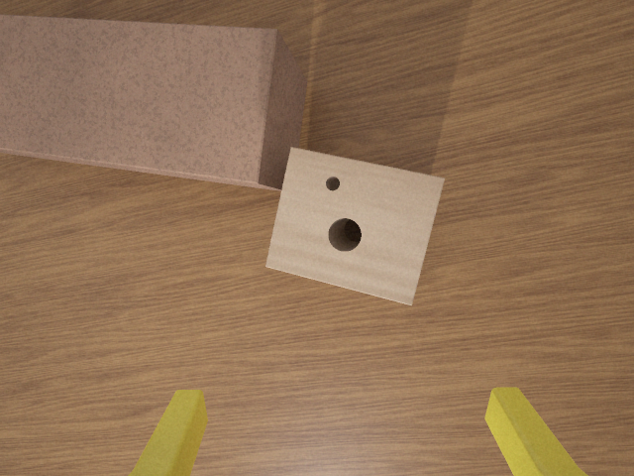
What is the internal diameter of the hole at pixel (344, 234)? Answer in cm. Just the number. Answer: 1.6
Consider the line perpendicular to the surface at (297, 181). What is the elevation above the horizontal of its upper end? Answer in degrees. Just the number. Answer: 90
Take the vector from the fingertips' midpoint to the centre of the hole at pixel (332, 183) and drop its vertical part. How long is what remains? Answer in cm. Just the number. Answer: 8.2
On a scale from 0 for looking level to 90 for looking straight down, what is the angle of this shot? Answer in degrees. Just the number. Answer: 79
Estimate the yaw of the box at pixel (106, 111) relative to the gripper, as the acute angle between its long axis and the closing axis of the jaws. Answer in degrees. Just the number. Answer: 9
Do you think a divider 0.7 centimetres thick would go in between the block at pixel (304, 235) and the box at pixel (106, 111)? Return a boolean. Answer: True
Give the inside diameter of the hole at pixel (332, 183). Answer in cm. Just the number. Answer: 0.7
